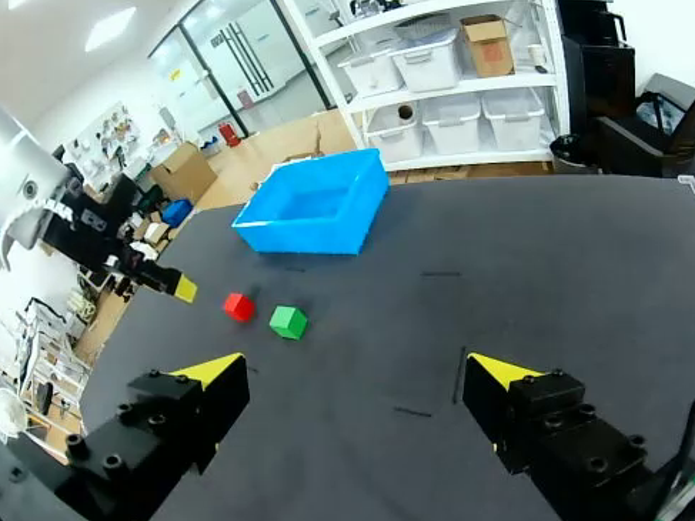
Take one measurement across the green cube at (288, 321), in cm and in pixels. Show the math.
Real size ~ 4.4 cm
Endpoints: (273, 314), (305, 330)
Size in the image = sqrt((305 - 273)**2 + (330 - 314)**2) = 36 px
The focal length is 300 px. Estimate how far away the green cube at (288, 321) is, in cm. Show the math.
Distance = focal length * real size / size in the image = 300 * 4.4 / 36 = 36.7 cm
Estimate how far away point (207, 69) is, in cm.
315.9
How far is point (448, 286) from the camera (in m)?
0.33
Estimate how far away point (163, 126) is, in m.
3.58
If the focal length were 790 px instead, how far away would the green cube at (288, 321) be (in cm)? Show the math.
Distance = focal length * real size / size in the image = 790 * 4.4 / 36 = 96.6 cm
